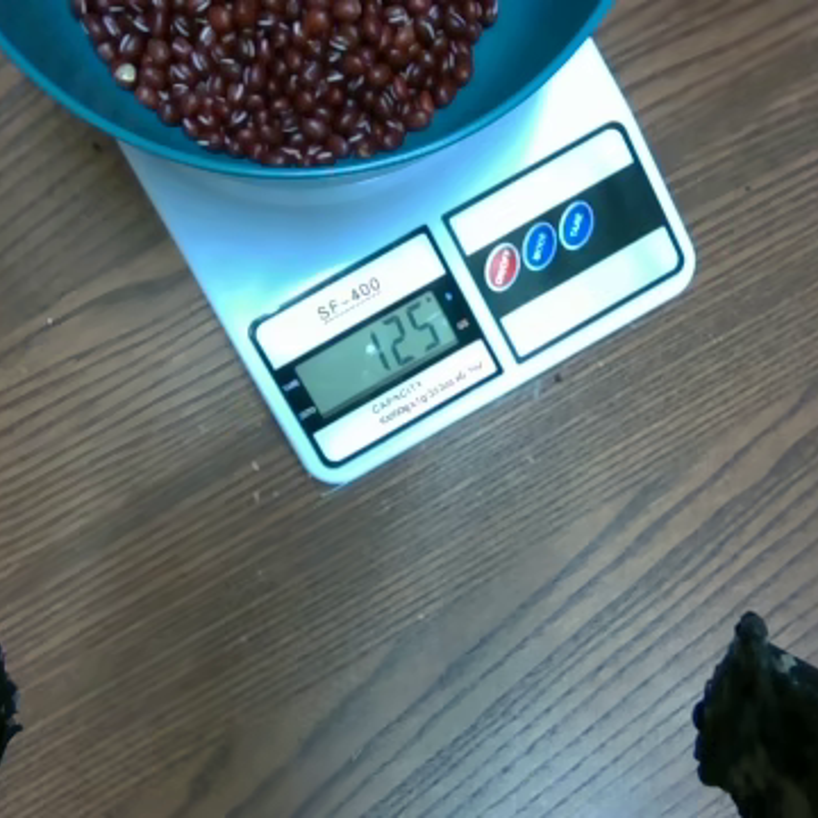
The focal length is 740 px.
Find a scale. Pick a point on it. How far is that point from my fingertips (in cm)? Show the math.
Where the fingertips would meet: pixel (366, 673), depth ≈ 9.5 cm
Scale: pixel (412, 282), depth ≈ 24.2 cm
Ahead = object depth − fingertip depth = 24.2 − 9.5 = 14.7 cm
Right of the fingertips ≈ 1.4 cm
Down from the fingertips ≈ -7.6 cm
Total distance = √(ahead² + right² + down²) = √(14.7² + 1.4² + (-7.6)²) = 16.6 cm
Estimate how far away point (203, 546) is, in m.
0.259
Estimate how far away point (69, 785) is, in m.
0.258
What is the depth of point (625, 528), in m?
0.267
